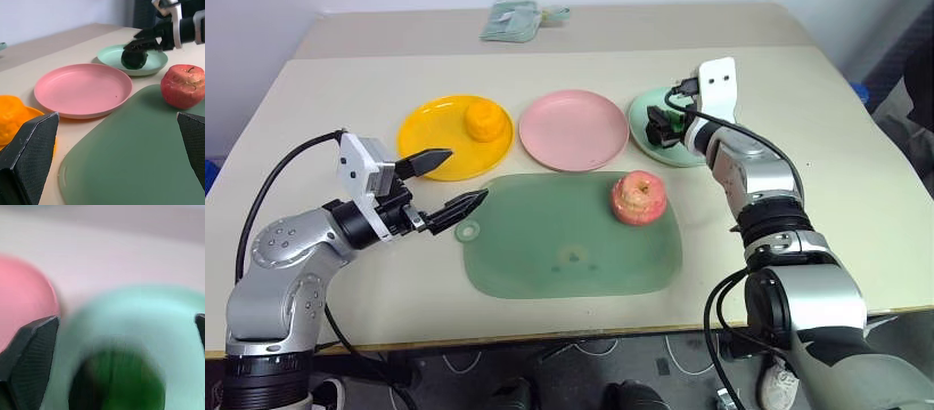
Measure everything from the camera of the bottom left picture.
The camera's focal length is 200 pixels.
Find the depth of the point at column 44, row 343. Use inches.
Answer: 3.2in from the camera.
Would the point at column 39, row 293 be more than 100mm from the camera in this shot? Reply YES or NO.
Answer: YES.
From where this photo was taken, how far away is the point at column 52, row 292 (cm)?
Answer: It's roughly 22.2cm from the lens.
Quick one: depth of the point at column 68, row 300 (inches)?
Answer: Approximately 8.9in.
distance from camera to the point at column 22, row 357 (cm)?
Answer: 6.4cm or so.
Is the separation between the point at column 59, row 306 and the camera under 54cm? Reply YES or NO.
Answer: YES.
